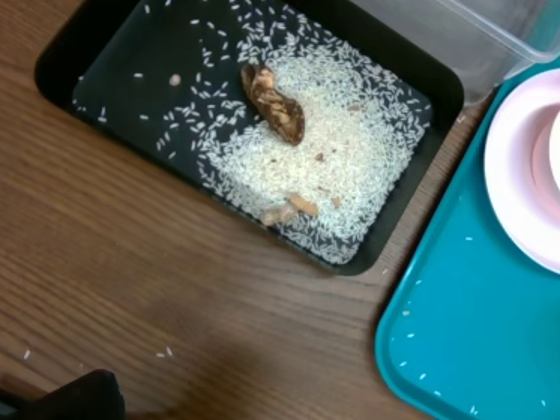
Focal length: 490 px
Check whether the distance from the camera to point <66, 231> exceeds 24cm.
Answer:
Yes
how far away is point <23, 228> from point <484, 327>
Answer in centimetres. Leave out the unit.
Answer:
36
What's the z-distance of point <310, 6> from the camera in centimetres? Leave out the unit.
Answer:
40
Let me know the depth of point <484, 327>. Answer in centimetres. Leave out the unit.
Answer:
38
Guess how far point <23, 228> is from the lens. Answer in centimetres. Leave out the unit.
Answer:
38
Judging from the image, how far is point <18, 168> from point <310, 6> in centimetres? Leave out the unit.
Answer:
25
